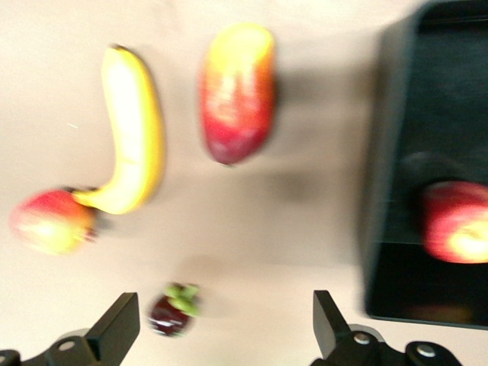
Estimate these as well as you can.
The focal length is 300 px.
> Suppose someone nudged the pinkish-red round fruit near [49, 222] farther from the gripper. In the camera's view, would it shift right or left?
left
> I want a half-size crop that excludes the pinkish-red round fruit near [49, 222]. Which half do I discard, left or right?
left
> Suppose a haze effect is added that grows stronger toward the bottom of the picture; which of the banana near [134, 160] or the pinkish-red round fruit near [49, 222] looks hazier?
the pinkish-red round fruit
